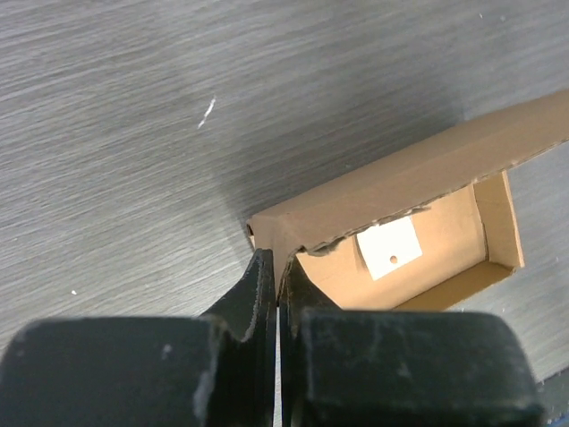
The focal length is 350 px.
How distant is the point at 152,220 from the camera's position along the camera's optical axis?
0.827ft

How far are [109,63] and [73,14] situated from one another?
3.3 cm

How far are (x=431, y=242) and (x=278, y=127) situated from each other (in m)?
0.164

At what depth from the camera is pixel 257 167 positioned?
0.263 m

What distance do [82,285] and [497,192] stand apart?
0.329m

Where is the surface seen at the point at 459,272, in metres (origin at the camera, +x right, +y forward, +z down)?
(0.158, 0.316, 0.054)

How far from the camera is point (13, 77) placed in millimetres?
216

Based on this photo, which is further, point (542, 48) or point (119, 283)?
point (542, 48)

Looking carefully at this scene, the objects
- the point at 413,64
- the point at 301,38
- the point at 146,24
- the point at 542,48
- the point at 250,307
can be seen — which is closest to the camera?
the point at 250,307

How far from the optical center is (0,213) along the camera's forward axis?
228 millimetres

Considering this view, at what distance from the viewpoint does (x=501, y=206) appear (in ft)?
0.951

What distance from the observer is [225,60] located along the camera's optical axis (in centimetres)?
24.4

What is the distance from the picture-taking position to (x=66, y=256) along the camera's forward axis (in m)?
0.243

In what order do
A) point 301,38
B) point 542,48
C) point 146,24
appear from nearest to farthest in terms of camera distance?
point 146,24 → point 301,38 → point 542,48

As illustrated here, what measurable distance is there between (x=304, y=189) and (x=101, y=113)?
152 millimetres

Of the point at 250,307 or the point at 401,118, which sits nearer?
the point at 250,307

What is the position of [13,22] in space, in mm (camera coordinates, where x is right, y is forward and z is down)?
(-164, 211, -115)

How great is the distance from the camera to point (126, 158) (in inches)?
9.47

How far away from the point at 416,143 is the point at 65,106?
25.3 centimetres

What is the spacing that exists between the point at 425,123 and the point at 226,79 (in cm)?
16.4

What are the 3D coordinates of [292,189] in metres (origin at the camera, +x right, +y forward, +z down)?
(0.007, 0.273, -0.019)

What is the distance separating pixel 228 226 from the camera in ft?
0.873

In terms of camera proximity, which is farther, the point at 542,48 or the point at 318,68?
the point at 542,48
